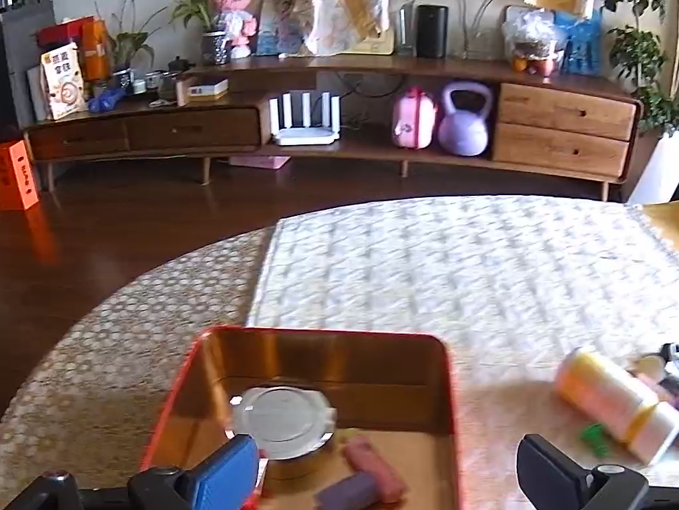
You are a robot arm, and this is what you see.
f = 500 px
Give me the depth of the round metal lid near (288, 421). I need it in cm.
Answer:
I'd say 33 centimeters.
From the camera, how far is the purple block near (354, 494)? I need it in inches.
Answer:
Close to 12 inches.
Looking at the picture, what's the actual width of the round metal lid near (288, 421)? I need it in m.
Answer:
It measures about 0.07 meters.
